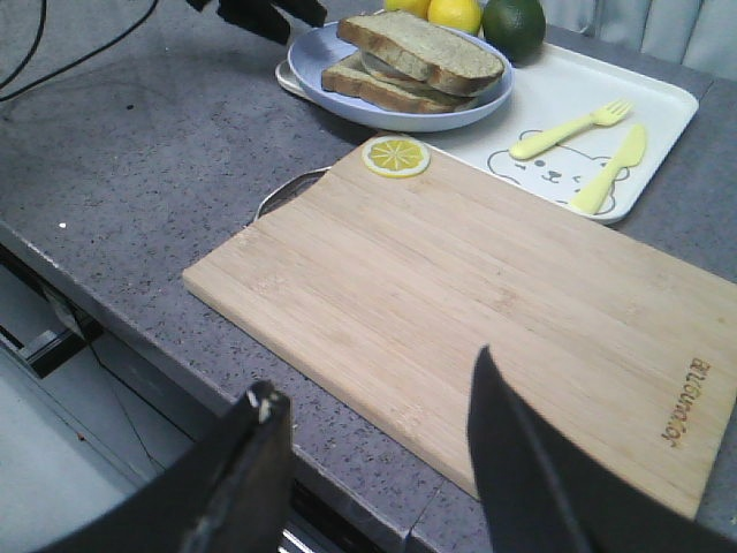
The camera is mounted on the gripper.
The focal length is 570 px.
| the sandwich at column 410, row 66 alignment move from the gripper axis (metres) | 0.03 right; 0.06 up |
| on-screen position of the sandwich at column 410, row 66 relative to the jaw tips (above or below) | above |
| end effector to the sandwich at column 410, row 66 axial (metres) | 0.44 |
